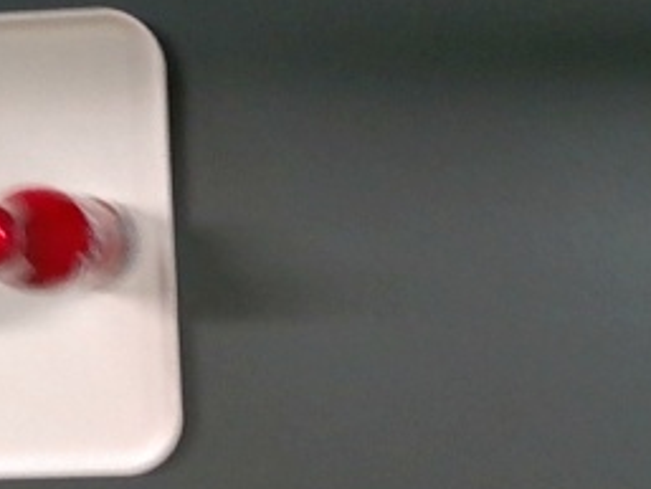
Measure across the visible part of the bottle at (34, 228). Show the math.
Real size: about 4.4 cm
Endpoints: (34, 188), (34, 287)
Apparent size = 287 - 188 = 99 px
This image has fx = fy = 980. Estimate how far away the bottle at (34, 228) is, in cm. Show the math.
Distance from the camera = focal length * real size / apparent size = 980 * 4.4 / 99 = 43.6 cm
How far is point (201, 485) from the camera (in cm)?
57.3
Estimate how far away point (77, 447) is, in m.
0.57
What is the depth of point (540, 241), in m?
0.56
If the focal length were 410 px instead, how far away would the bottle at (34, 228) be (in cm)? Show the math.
Distance from the camera = focal length * real size / apparent size = 410 * 4.4 / 99 = 18.2 cm
